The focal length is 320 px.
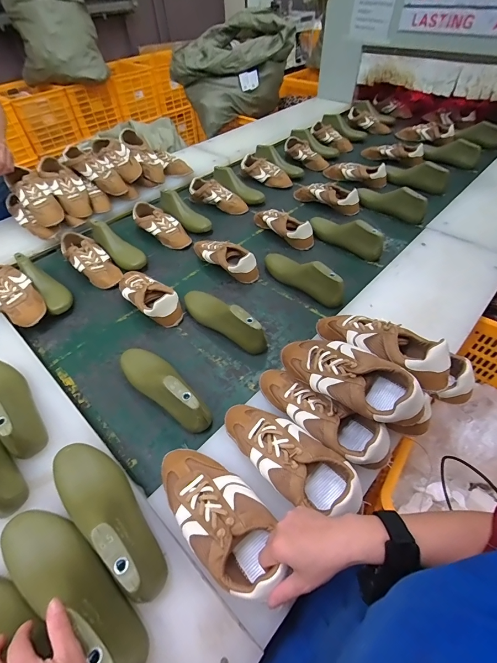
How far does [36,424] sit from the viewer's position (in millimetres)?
561

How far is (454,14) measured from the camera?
137.1 centimetres

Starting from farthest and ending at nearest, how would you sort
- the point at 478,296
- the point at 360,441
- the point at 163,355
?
the point at 478,296 → the point at 163,355 → the point at 360,441

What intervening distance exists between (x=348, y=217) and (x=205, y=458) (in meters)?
0.985

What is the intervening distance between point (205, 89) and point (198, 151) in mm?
677

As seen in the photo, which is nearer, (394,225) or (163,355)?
(163,355)

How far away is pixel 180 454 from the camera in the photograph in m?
0.508

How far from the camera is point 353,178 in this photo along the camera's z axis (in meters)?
1.251

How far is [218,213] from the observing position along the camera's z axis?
1.168 m

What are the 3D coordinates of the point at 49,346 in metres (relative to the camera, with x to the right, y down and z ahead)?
(-0.481, 0.035, 0.765)

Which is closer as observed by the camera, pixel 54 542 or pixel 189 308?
pixel 54 542

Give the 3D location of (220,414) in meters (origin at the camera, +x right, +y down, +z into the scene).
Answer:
(-0.058, 0.169, 0.644)

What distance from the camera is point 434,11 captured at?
1.374 metres

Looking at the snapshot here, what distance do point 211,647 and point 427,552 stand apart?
28.5 cm

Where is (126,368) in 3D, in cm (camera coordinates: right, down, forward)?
(-25.9, 7.8, 66.9)

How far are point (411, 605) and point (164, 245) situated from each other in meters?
0.995

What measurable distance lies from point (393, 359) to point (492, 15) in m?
1.768

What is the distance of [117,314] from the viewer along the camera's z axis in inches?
32.80

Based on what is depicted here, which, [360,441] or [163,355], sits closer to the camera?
[360,441]

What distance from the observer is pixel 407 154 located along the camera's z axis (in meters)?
1.378

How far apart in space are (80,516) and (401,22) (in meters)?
2.225

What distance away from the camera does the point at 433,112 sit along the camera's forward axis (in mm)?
1885

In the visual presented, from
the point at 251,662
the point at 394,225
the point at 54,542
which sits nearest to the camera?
the point at 251,662
